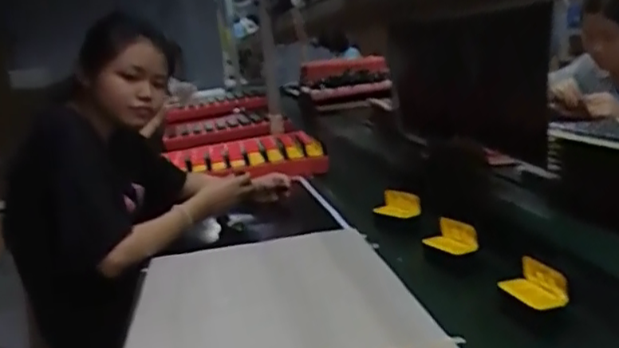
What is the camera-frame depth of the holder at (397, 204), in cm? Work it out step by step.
Opposite edges: (375, 207), (418, 216)
Physical size parallel to the image plane ≈ 7.9 cm
Size in the image = √((418 − 375)² + (216 − 207)²) = 44 px
Focal length ≈ 620 px
Distance = focal length × physical size ÷ size in the image = 620 × 7.9 ÷ 44 = 111.3 cm
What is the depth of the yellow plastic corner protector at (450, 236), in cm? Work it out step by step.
Opposite edges: (422, 241), (478, 247)
Physical size parallel to the image plane ≈ 8.6 cm
Size in the image = √((478 − 422)² + (247 − 241)²) = 56 px
Distance = focal length × physical size ÷ size in the image = 620 × 8.6 ÷ 56 = 95.2 cm
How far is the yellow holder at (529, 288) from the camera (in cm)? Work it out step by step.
Opposite edges: (497, 283), (568, 301)
Physical size parallel to the image plane ≈ 8.9 cm
Size in the image = √((568 − 497)² + (301 − 283)²) = 73 px
Distance = focal length × physical size ÷ size in the image = 620 × 8.9 ÷ 73 = 75.6 cm
